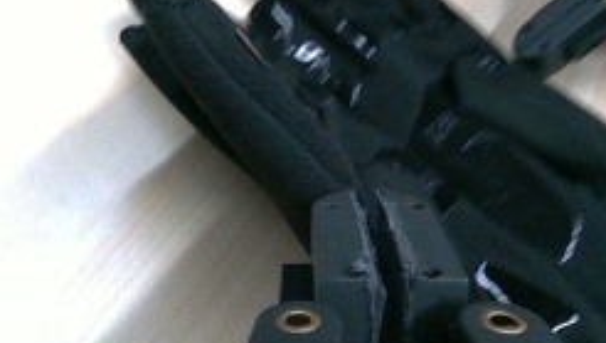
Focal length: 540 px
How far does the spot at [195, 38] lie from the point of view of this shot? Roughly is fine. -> 14 centimeters
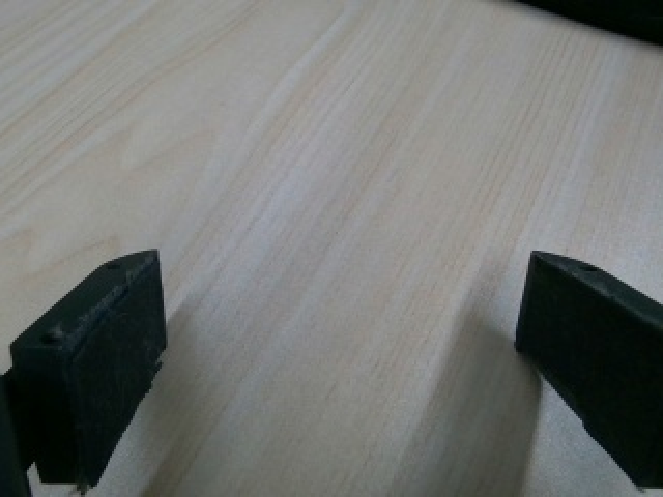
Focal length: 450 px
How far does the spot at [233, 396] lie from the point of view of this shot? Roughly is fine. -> 10 centimeters
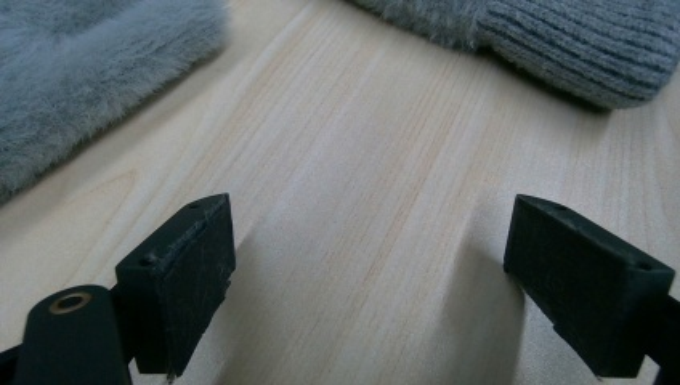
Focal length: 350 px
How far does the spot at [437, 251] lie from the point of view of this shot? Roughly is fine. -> 11 centimeters
